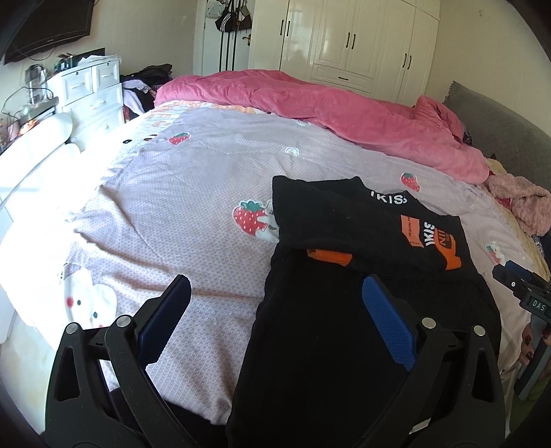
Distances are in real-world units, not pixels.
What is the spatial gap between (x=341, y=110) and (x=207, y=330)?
2.224ft

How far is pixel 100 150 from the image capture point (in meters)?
0.416

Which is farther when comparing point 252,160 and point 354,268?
point 252,160

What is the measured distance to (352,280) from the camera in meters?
0.237

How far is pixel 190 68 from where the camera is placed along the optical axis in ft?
8.150

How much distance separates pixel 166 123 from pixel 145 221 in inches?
17.46

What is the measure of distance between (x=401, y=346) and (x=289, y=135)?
541mm

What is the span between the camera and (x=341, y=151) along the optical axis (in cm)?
51.4

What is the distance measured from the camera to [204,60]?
2.504 m

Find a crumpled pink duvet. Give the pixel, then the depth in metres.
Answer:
(327, 107), 0.613 metres

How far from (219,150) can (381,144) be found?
1.484ft

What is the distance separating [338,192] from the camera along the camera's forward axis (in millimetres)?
360

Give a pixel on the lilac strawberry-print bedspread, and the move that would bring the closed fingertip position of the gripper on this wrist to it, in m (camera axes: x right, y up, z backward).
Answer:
(178, 206), offset (-0.147, 0.055, -0.170)

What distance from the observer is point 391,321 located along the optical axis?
2.88 inches

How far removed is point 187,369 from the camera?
0.148 m

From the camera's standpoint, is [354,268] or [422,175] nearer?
[354,268]

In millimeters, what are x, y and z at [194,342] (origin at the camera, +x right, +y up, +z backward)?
(-77, -117, -167)

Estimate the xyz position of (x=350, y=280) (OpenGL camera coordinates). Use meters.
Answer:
(0.090, -0.072, -0.236)

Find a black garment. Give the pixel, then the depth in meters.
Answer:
(344, 309), 0.204 meters

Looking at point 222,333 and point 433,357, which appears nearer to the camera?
point 433,357
